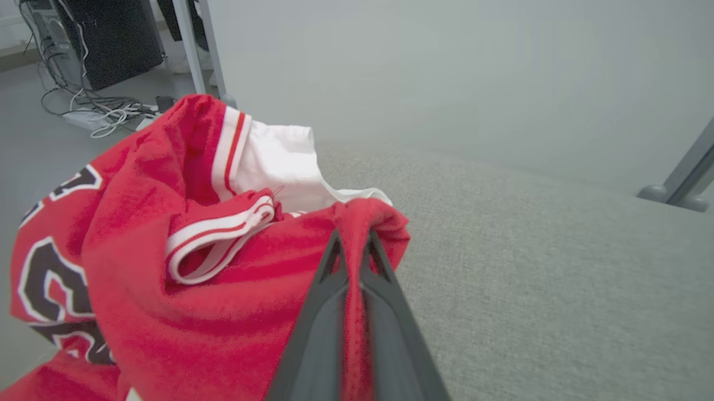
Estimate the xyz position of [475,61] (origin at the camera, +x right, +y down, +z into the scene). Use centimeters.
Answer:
(22.0, -25.8, 55.5)

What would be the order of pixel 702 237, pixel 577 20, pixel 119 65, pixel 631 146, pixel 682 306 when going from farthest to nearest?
pixel 119 65, pixel 631 146, pixel 577 20, pixel 702 237, pixel 682 306

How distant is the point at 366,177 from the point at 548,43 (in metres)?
0.44

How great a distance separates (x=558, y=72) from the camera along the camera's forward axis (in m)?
0.51

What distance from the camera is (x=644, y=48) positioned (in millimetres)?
449

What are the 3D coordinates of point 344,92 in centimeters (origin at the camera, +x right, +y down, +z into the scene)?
(-2.5, -24.4, 68.7)

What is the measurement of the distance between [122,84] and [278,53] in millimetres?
1150

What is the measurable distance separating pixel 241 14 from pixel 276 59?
11.6 centimetres

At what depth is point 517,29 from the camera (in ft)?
1.66

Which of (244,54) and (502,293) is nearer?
(502,293)

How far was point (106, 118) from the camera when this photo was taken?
1197 mm

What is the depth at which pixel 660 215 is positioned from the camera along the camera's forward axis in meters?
0.27

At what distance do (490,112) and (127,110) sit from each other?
1.35 m

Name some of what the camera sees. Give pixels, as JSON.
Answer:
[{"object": "garment", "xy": [213, 299]}]

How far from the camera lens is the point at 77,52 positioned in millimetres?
1252

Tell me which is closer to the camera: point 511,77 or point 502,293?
point 502,293

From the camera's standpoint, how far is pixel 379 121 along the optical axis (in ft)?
2.27

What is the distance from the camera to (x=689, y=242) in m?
0.23
